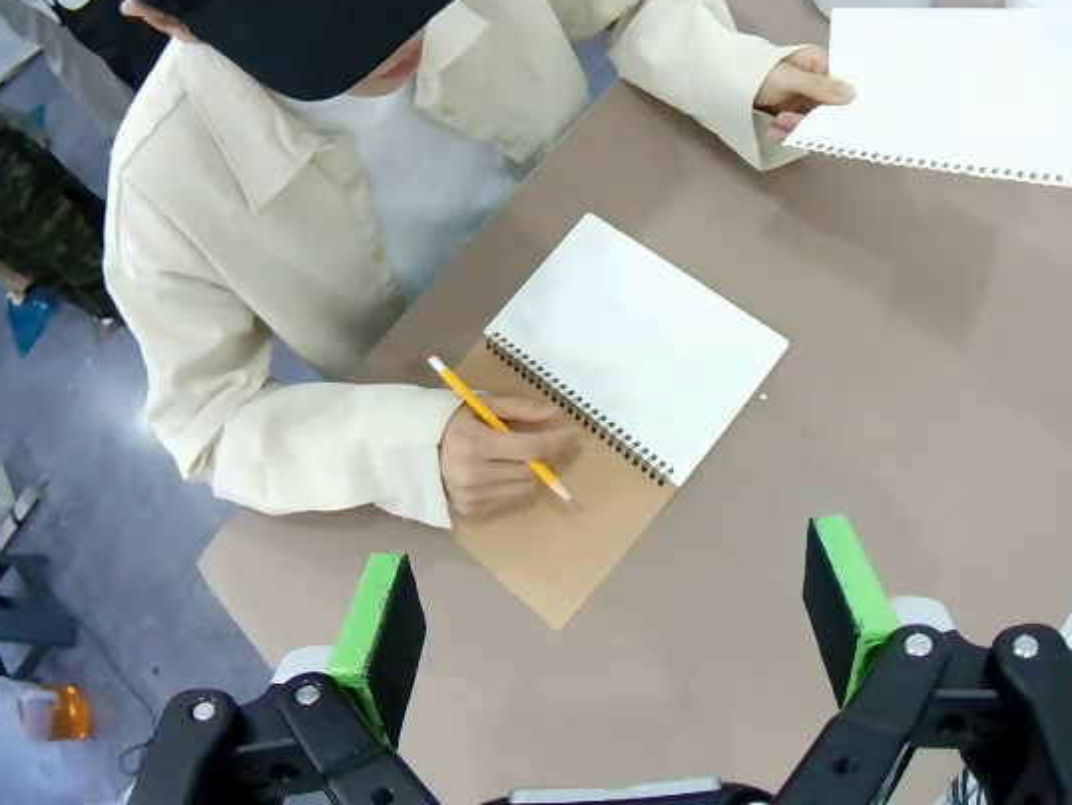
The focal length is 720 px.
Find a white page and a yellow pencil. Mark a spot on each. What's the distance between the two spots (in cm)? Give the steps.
White page: pixel (662, 357), depth ≈ 55.8 cm
Yellow pencil: pixel (451, 377), depth ≈ 53.6 cm
Offset across the image ≈ 16.2 cm
Depth offset = 55.8 − 53.6 = 2.2 cm
Straight-line distance = √(offset across the image² + depth offset²) = √(16.2² + 2.2²) = 16.3 cm
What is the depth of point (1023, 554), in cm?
43.3
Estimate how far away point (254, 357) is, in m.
0.59
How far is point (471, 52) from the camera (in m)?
0.56
